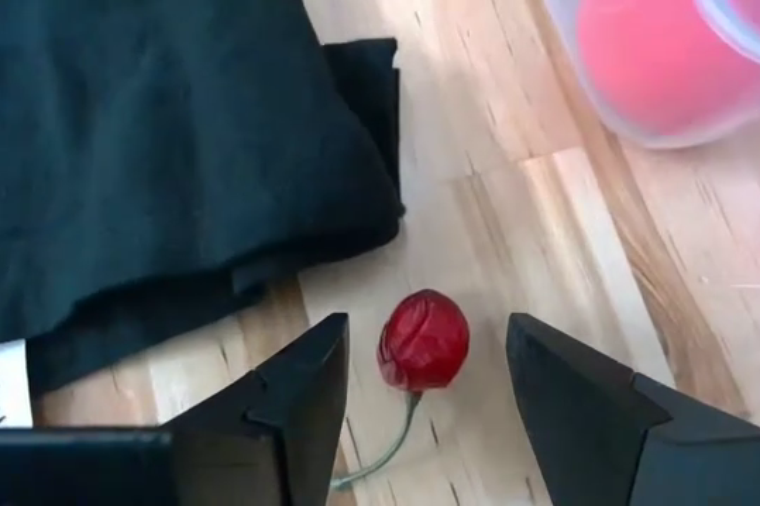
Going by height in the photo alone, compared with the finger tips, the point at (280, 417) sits lower.
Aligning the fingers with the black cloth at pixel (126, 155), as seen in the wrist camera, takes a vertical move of 41 millimetres up.
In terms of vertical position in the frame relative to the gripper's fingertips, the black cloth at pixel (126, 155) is further up.
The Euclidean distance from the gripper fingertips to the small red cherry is 6 millimetres.
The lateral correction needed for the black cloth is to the left.
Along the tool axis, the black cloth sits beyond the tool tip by 16 millimetres.
